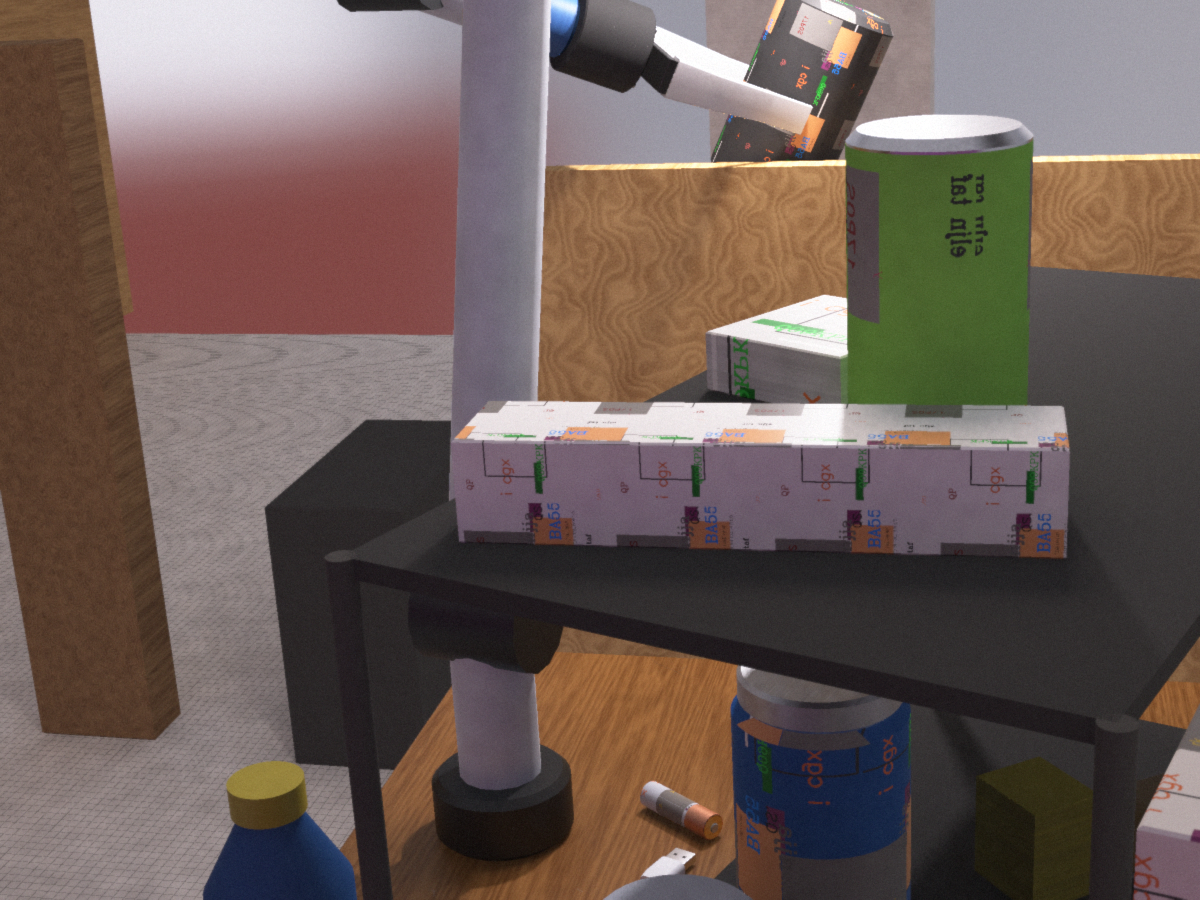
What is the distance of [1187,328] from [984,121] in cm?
23.2

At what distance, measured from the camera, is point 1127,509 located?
58.7 centimetres

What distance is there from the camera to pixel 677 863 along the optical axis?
2.842ft

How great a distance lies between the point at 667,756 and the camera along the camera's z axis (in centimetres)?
98.8

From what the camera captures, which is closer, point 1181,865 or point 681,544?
point 1181,865

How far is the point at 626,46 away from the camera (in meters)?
1.114

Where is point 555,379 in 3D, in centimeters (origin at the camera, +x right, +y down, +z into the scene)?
(-3.2, -5.0, 122.6)

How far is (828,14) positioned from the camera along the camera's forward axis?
1135 millimetres

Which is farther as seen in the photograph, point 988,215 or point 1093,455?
point 1093,455

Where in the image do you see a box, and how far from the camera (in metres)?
[767, 477], 0.560 metres

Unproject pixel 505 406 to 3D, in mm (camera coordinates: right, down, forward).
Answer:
(-33, -15, 613)

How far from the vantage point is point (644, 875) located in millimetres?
858

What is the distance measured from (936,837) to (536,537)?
387 mm

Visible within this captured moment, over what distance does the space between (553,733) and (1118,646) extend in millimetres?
574

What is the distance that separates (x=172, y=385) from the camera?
5.159 metres

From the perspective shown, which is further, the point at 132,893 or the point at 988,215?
the point at 132,893

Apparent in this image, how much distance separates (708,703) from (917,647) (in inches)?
22.21

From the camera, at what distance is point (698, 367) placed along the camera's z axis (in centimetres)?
120.0

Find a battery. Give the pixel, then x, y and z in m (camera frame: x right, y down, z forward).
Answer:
[681, 810], at (0.043, 0.189, 0.907)
